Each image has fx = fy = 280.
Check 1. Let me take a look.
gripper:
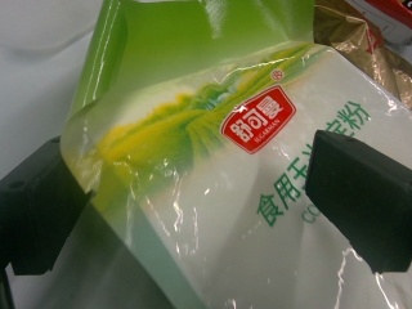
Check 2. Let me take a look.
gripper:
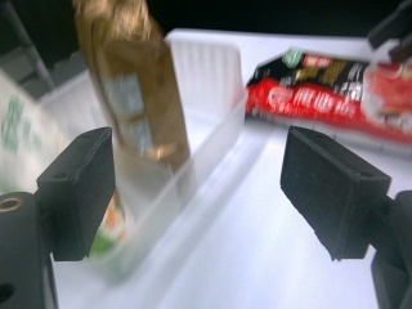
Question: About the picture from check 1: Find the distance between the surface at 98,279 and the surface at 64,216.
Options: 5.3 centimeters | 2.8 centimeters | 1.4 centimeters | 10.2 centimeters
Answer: 2.8 centimeters

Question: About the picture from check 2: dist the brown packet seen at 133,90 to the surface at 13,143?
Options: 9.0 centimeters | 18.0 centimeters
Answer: 9.0 centimeters

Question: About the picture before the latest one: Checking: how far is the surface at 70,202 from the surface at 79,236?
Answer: 1.5 centimeters

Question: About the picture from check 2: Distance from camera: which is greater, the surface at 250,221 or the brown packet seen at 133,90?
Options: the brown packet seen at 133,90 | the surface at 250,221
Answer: the surface at 250,221

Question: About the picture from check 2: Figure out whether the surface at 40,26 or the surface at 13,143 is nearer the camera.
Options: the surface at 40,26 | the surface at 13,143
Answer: the surface at 13,143

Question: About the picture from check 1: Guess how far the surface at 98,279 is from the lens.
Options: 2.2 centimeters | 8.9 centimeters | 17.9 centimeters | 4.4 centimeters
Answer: 8.9 centimeters

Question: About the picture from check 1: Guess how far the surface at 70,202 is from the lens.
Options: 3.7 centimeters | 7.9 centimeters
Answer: 7.9 centimeters

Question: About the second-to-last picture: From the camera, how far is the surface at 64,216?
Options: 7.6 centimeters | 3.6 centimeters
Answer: 7.6 centimeters

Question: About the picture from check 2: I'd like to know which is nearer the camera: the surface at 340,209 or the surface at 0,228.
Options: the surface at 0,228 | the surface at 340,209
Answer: the surface at 0,228

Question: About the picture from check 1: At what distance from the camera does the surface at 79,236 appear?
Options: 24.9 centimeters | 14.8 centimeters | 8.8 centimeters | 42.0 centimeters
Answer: 8.8 centimeters

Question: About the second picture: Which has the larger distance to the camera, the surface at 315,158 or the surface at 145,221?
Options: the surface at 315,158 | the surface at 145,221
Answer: the surface at 145,221

